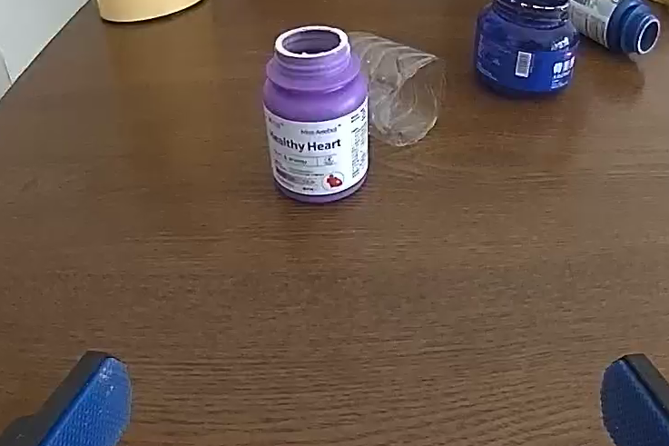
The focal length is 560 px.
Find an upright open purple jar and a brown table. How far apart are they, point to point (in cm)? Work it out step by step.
Upright open purple jar: at (319, 115), depth ≈ 30.9 cm
Brown table: at (459, 270), depth ≈ 31.3 cm
Offset across the image ≈ 11.7 cm
Depth offset = 31.3 − 30.9 = 0.4 cm
Straight-line distance = √(offset across the image² + depth offset²) = √(11.7² + 0.4²) = 11.7 cm
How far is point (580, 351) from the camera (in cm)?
26.9
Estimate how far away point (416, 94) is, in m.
0.388
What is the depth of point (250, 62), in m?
0.496
